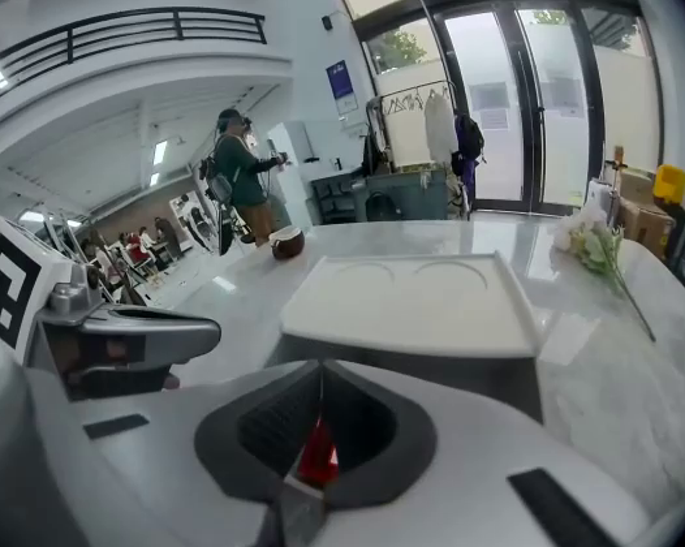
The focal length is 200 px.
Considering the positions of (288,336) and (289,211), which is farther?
(289,211)

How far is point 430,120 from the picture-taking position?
1751mm

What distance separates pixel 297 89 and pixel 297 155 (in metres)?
1.04

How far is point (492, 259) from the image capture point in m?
0.21

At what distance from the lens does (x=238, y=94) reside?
92.82 inches

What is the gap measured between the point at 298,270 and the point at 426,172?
1.84m

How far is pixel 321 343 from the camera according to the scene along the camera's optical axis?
188 millimetres

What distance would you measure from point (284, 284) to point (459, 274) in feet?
1.09

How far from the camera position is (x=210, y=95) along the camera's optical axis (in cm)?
198.3

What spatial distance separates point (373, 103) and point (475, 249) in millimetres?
2432

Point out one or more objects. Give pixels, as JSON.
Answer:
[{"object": "bottle", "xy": [318, 452]}]

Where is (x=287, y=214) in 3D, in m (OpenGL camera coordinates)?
(-0.937, 1.015, -3.185)

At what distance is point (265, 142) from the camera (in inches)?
104.53

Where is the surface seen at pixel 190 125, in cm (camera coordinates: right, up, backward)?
(-292.2, 291.8, -261.3)

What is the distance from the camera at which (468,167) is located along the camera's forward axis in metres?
1.77

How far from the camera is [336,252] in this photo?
496 millimetres

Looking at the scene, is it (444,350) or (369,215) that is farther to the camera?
(369,215)

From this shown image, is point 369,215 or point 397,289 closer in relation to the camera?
point 397,289
